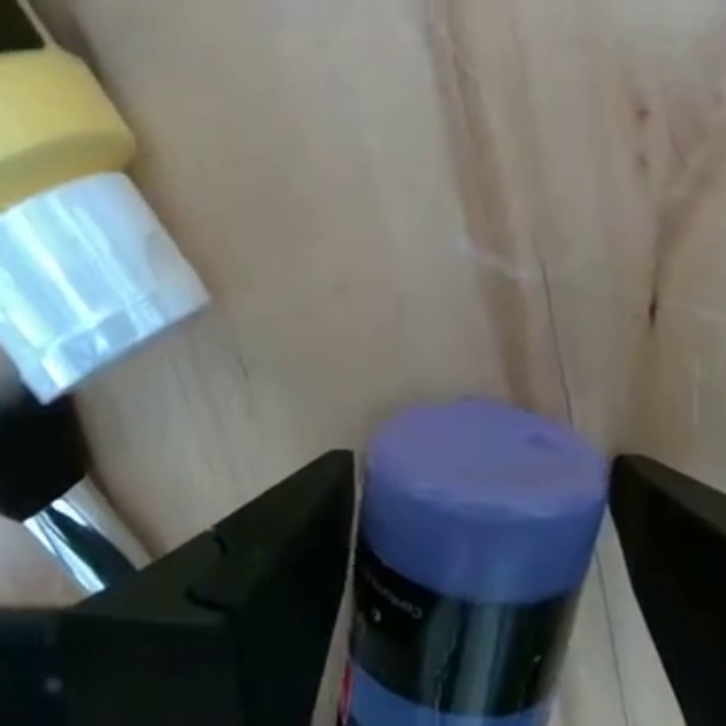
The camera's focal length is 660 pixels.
[request] In the picture, is moving to the purple paint bottle at (480, 515) from the centre a move away from or towards the left edge?
[reply] away from
[request] If the photo were rotated 90 degrees clockwise, which would be further right: the cap at (73, 279) or the purple paint bottle at (480, 515)?
[reply] the cap
[request] From the camera's view, does putting your hand on the right side of the purple paint bottle at (480, 515) and pushing move the purple paint bottle at (480, 515) toward the cap at (73, 279)?
[reply] yes
[request] Would the cap at (73, 279) be in the half of this photo touching the neighbouring image if the neighbour went on the left?
[reply] yes
[request] If a printer prints this photo starting from its top edge, which of the purple paint bottle at (480, 515) or the cap at (73, 279) gets printed first?
[reply] the cap
